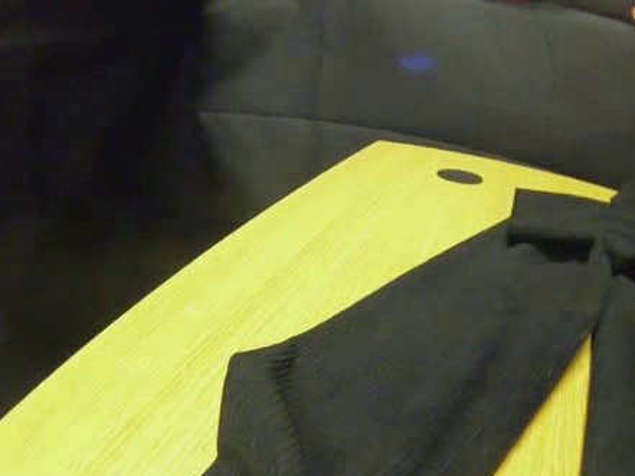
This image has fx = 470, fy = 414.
**Question:** closer one? pixel [431, 35] / the yellow wooden table near [92, 460]
**Answer:** yellow wooden table near [92, 460]

**Question:** closer one? pixel [432, 332] / pixel [614, 124]
**Answer:** pixel [432, 332]

**Question:** closer one? pixel [102, 76] / pixel [141, 328]
**Answer:** pixel [141, 328]

**Question:** closer one? pixel [529, 256] / pixel [367, 74]
**Answer:** pixel [529, 256]

